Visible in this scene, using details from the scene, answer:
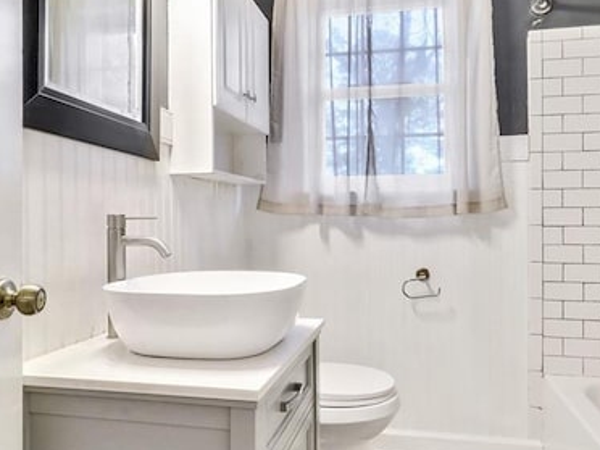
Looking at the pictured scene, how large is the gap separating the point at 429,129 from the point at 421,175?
20 centimetres

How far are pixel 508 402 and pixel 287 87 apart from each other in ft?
5.57

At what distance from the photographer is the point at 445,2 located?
2.13 metres

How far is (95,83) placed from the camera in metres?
1.29

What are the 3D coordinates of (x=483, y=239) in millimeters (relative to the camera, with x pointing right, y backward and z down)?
(806, -2196, 62)

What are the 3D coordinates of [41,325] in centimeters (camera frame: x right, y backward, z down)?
(-55, -107, 21)

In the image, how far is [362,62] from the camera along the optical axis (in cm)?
221

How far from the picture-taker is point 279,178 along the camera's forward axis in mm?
2291

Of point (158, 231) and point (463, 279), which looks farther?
point (463, 279)

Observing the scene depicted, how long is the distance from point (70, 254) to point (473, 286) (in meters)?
1.67

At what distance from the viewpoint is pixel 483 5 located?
209 cm

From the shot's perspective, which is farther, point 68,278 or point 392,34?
point 392,34

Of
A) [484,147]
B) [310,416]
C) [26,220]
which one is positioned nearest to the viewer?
[26,220]

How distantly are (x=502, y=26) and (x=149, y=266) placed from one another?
70.4 inches

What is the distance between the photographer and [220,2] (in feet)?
5.42

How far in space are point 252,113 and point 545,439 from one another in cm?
181

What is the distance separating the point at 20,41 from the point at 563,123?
2062 millimetres

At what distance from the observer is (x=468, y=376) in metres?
2.21

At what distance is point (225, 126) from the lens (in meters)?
2.08

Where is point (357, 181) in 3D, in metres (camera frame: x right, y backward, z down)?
(0.26, -2.24, -0.20)

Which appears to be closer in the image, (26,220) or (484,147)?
(26,220)

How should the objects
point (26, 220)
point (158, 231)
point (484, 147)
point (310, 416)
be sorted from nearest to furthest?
1. point (26, 220)
2. point (310, 416)
3. point (158, 231)
4. point (484, 147)

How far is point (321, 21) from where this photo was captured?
2.24m
